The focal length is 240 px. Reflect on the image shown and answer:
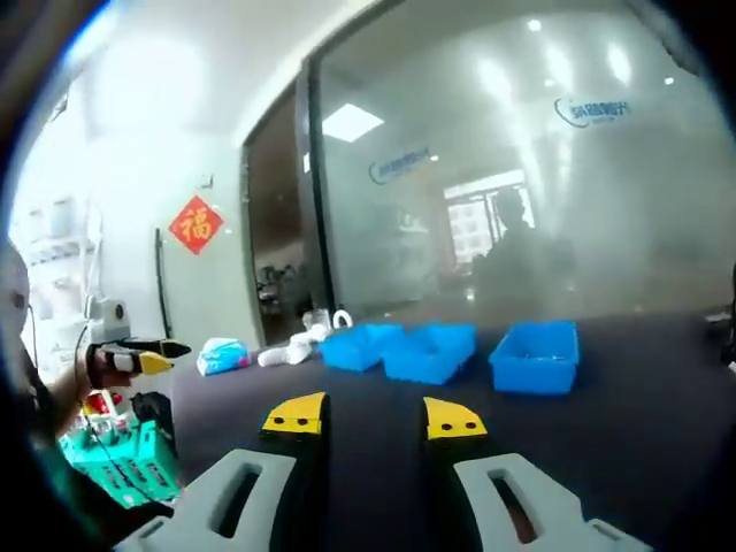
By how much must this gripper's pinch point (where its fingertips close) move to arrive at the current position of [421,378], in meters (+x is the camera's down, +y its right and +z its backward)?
(0.091, 0.051, -0.227)

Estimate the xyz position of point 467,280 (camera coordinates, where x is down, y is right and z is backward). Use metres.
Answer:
(-0.013, 0.241, -0.652)

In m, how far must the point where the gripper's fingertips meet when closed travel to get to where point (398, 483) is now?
0.12

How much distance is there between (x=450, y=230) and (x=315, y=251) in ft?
1.84

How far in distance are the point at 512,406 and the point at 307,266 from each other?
3.077 ft

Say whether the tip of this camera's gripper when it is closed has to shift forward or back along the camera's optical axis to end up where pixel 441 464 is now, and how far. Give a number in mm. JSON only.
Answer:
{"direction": "back", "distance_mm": 69}

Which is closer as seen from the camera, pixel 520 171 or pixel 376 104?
pixel 520 171

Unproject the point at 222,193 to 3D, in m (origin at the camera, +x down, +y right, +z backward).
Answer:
(-0.679, -1.182, -1.449)

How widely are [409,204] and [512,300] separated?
41.7 centimetres

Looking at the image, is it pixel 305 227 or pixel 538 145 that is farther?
pixel 305 227

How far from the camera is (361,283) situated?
2.989ft

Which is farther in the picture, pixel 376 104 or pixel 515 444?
pixel 376 104

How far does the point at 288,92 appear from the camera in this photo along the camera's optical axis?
1.12 meters

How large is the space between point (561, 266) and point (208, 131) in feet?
7.71

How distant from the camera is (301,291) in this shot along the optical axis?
4.638 feet

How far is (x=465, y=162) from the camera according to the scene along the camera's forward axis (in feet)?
1.94

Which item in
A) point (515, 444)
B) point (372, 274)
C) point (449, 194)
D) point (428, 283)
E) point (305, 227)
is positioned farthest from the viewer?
point (305, 227)

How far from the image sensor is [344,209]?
0.92 m

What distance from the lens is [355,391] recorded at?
360 mm

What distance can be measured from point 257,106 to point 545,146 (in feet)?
6.28

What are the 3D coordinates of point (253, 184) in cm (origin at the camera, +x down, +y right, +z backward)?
(-74.6, -94.8, -153.0)

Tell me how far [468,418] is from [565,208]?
602 millimetres

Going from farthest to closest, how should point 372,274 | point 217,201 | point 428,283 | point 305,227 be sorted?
point 217,201 → point 305,227 → point 372,274 → point 428,283

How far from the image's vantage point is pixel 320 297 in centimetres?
99.3

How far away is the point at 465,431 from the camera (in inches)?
2.90

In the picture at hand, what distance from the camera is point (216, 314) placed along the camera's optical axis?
1423 millimetres

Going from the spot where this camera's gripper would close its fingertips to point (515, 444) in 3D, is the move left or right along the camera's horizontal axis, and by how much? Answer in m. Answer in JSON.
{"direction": "right", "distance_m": 0.117}
